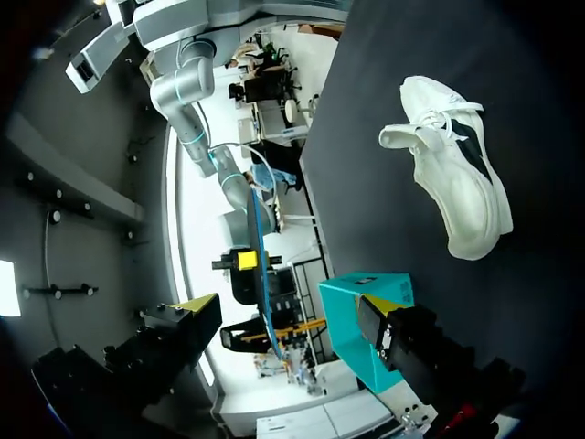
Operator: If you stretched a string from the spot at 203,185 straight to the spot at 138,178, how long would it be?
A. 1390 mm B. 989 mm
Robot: A. 1390 mm
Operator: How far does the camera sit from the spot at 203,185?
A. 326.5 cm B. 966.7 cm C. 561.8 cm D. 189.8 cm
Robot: A. 326.5 cm
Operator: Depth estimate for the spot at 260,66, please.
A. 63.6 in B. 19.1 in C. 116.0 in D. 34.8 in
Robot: C. 116.0 in
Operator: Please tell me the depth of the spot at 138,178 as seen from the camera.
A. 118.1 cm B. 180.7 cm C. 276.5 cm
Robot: C. 276.5 cm
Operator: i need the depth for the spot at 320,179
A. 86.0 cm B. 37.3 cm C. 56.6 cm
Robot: A. 86.0 cm
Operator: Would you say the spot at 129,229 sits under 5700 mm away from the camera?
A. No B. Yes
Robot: B. Yes
